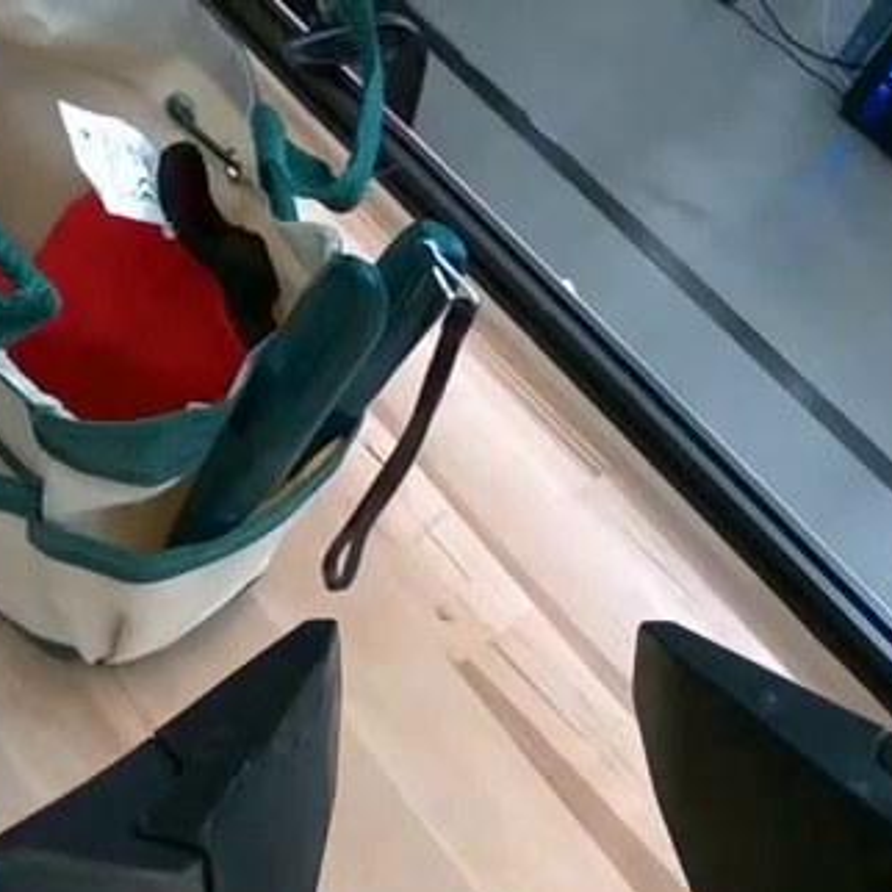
The lateral correction needed for the bag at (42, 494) is to the left.
Judging by eye, the bag is 195mm from the camera.
